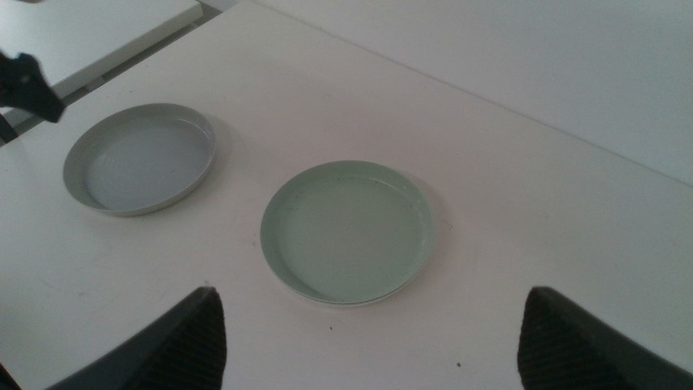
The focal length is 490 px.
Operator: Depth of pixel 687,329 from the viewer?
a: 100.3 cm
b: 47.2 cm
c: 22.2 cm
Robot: b
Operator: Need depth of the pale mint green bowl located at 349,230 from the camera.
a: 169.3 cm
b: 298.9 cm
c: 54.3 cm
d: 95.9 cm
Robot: c
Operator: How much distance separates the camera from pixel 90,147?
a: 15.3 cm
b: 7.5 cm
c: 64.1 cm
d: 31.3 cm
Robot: c
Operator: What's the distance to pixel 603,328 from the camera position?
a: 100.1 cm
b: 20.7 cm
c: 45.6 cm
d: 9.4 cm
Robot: d
